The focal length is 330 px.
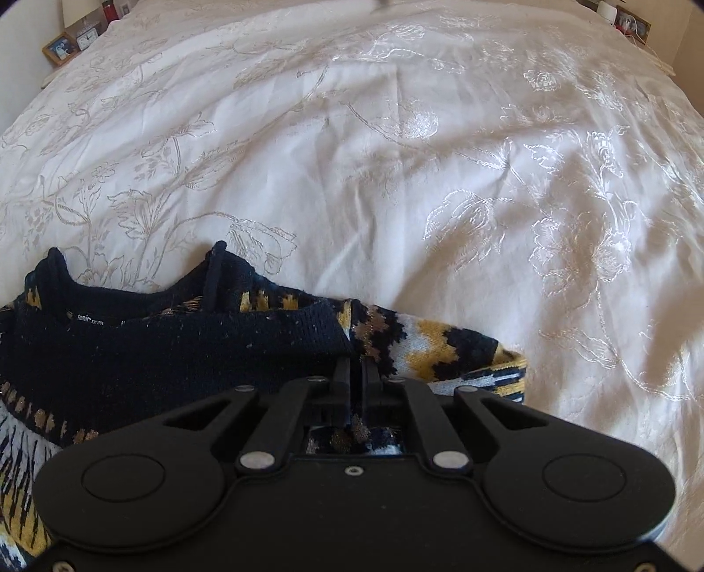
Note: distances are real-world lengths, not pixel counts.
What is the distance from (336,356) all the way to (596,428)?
14.0 cm

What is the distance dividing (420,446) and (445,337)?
8.8 centimetres

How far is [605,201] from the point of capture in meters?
0.180

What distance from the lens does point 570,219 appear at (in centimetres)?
17.7

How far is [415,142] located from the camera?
20.5 centimetres

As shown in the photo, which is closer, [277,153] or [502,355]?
[502,355]

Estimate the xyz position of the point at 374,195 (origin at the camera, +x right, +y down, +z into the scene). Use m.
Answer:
(0.011, -0.053, 0.186)

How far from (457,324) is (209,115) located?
0.254 m

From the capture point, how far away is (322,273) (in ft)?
0.571

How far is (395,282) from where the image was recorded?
0.170 metres

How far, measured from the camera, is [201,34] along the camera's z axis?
32.7cm

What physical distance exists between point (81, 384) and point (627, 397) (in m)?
0.306

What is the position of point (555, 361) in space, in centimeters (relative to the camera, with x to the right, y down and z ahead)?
(10.2, 3.8, 14.2)

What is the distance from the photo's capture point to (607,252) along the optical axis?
6.39 inches

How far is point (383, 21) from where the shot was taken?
0.325 meters

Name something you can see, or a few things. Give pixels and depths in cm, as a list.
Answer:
- sweater [154,352]: 14.2 cm

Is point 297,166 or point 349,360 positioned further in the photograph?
point 297,166

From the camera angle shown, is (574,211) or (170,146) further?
(170,146)
